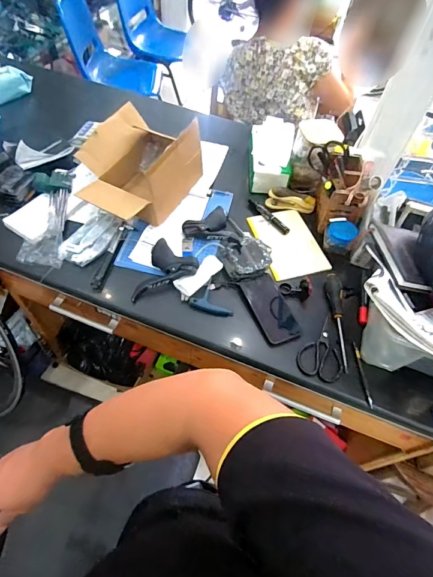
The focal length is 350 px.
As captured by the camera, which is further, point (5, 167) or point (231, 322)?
point (5, 167)

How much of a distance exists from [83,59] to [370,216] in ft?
7.435

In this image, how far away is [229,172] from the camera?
3.450 ft

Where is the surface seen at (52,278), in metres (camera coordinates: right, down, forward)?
(-0.375, -0.022, 0.798)

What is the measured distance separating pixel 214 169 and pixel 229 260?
358mm

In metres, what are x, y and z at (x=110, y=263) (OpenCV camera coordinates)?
(-0.247, -0.059, 0.813)

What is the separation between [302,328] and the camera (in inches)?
29.62

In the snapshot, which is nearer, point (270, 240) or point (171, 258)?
point (171, 258)

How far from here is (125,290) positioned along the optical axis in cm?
79.2

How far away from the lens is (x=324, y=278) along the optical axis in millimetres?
824

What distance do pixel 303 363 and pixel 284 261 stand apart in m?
0.260

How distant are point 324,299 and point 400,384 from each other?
24.3cm

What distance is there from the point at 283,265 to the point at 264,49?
0.956m

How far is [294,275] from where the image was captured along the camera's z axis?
83.4 cm

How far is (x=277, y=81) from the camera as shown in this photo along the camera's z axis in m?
1.363

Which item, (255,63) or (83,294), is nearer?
(83,294)

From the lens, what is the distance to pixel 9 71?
3.754 ft

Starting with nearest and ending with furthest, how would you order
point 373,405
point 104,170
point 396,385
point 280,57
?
point 373,405
point 396,385
point 104,170
point 280,57

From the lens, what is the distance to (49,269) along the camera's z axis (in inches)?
31.44

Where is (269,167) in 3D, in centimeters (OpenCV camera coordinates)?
(14.0, -32.0, 94.9)

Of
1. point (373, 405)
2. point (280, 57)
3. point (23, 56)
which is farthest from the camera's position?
point (23, 56)

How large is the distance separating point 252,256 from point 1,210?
649 millimetres

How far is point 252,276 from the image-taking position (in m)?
0.809
